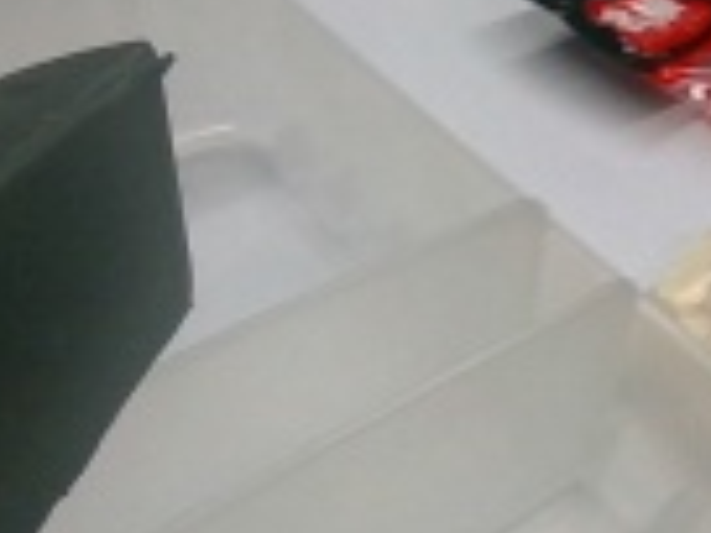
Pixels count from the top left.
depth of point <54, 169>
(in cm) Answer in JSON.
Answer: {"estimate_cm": 8.3}
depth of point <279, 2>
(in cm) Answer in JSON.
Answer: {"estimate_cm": 30.7}
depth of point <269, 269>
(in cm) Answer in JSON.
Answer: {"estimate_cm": 30.9}
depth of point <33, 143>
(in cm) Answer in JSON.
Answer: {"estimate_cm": 8.2}
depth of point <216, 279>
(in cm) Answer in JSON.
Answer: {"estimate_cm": 30.6}
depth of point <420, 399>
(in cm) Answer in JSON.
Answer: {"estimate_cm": 19.4}
